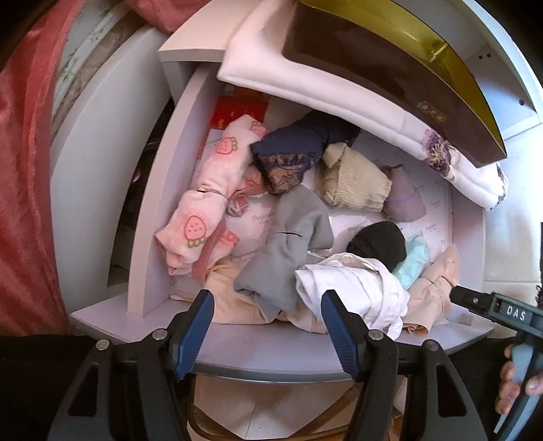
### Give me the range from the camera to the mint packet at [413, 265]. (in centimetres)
about 27.2cm

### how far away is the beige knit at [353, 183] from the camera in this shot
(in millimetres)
about 228mm

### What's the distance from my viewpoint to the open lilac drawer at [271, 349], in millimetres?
about 166mm

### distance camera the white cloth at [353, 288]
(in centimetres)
about 16.3cm

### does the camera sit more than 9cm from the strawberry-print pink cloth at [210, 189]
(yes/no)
yes

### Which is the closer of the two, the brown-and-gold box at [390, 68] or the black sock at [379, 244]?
the brown-and-gold box

